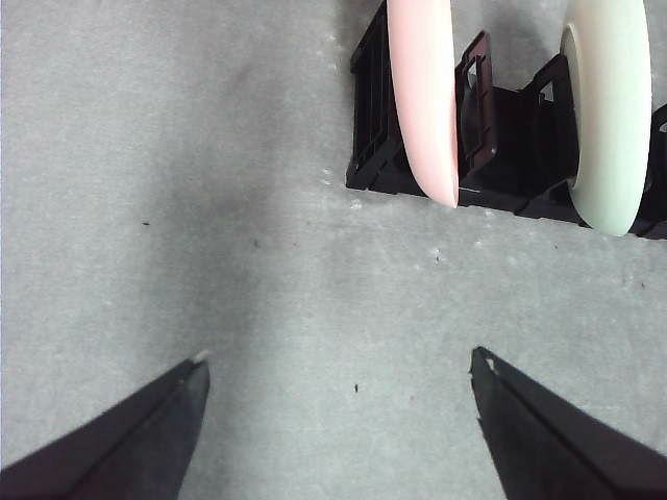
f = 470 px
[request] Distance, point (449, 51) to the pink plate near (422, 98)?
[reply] approx. 2.8 centimeters
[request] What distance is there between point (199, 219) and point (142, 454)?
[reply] approx. 25.2 centimeters
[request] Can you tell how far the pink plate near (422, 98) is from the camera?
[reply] approx. 25.5 centimeters
